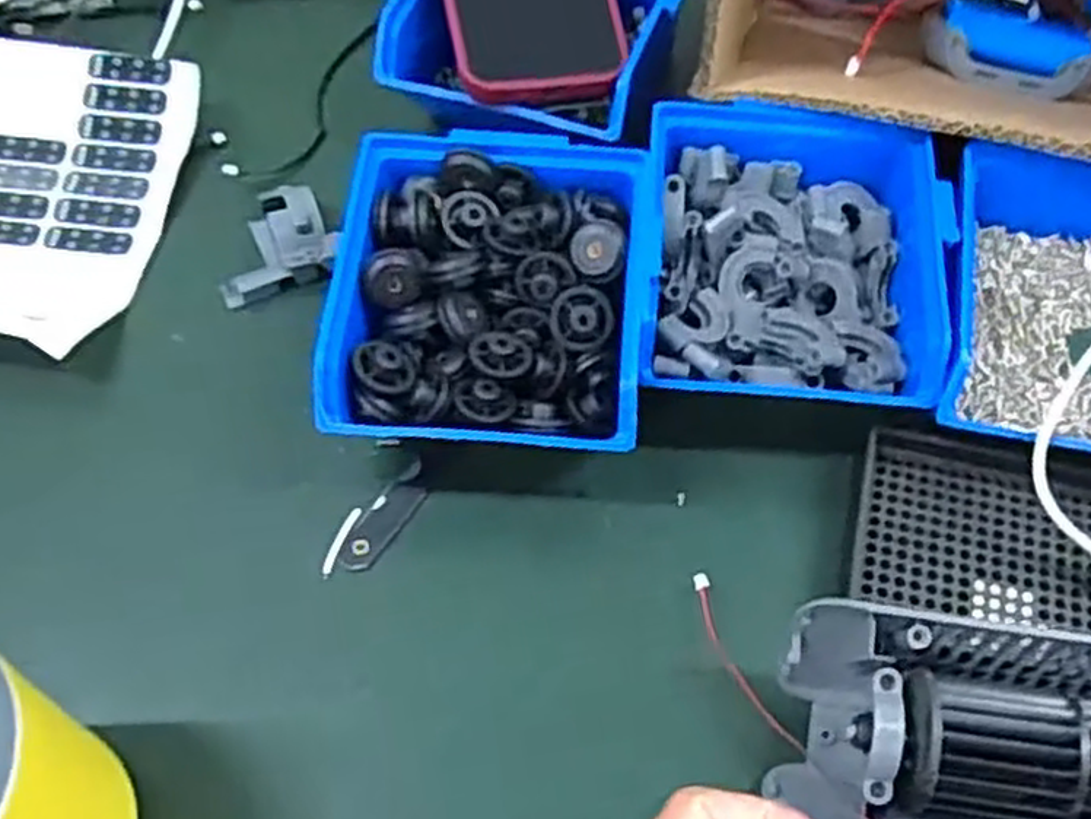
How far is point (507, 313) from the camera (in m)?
0.374
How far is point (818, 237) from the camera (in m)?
0.384
